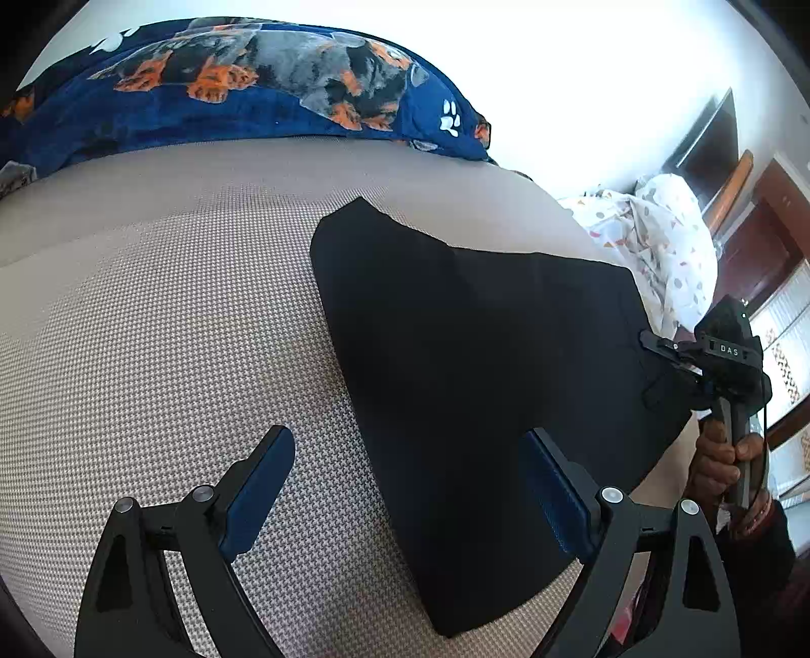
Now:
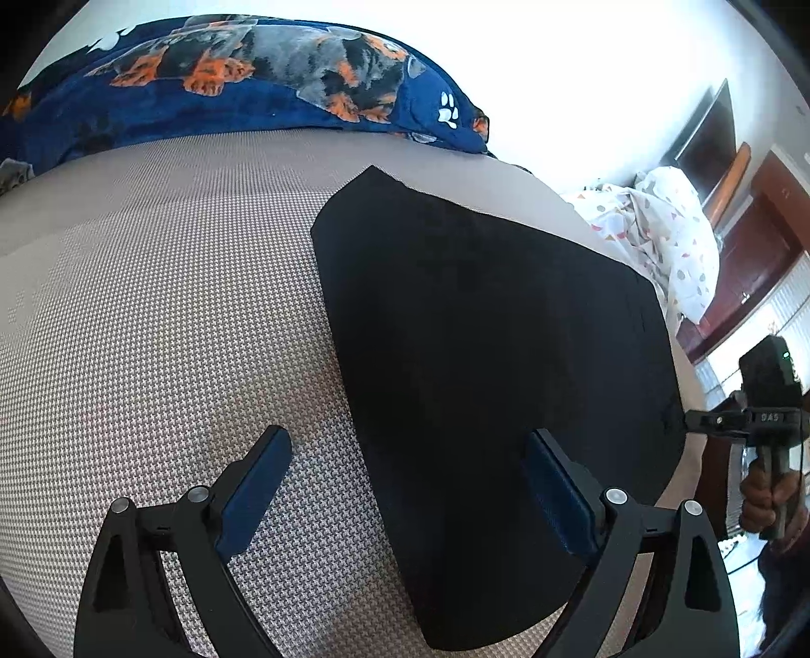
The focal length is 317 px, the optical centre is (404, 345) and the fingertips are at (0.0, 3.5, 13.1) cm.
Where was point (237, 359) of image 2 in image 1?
[240, 364]
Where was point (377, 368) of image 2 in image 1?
[376, 379]
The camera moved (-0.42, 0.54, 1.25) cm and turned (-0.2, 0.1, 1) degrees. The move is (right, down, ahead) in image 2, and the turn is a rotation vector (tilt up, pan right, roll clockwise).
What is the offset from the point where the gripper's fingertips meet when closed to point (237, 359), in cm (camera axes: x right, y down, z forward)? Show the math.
In image 1: (240, 364)
Lens distortion: too large to triangulate
Depth ≈ 13.5 cm
Right of the camera ≈ -7.9 cm
Down from the camera ≈ 0.6 cm
Offset = (right, down, depth) - fingertips = (-7.9, 0.6, 13.5) - (0.0, 3.5, 13.1) = (-7.9, -2.9, 0.4) cm
Between the fingers? no
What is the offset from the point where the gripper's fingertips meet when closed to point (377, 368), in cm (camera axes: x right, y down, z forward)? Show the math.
In image 1: (376, 379)
Lens distortion: small
Corrected for the turn = (376, 379) rotated by (0.2, -0.1, -1) degrees = (376, 378)
Parallax in y = 378 - 368 = 10 px
Pixels from centre = 378 - 345 = 33 px
Depth = (focal length * move down - pixels from centre * move ahead) / parallax = (317 * 0.54 - 33 * 1.25) / 10 = (171.18 - 41.25) / 10 = 129.93 / 10 = 13.0 cm
Right of the camera = (x - centre x) * depth / focal length = (377 - 404) * 13.0 / 317 = -1.1 cm
Down from the camera = (y - centre y) * depth / focal length = (368 - 345) * 13.0 / 317 = 0.9 cm
Offset = (right, down, depth) - fingertips = (-1.1, 0.9, 13.0) - (0.0, 3.5, 13.1) = (-1.1, -2.6, -0.1) cm
Between the fingers? no
